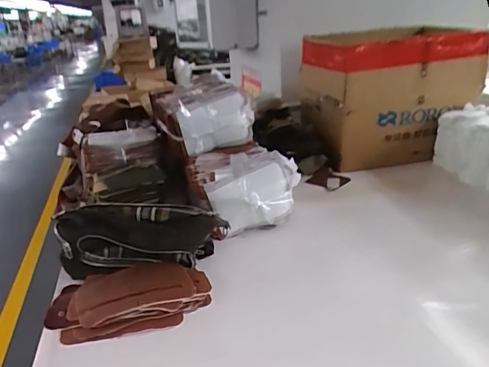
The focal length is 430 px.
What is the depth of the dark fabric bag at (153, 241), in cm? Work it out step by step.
Edges: (60, 244), (229, 226)
Actual size ≈ 32.7 cm
Size in the image = √((229 − 60)² + (244 − 226)²) = 170 px
Distance = focal length × actual size / size in the image = 430 × 32.7 / 170 = 82.7 cm
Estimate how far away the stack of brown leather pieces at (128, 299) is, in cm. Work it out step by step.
Edges: (44, 317), (211, 285)
Actual size ≈ 28.8 cm
Size in the image = √((211 − 44)² + (317 − 285)²) = 170 px
Distance = focal length × actual size / size in the image = 430 × 28.8 / 170 = 72.8 cm
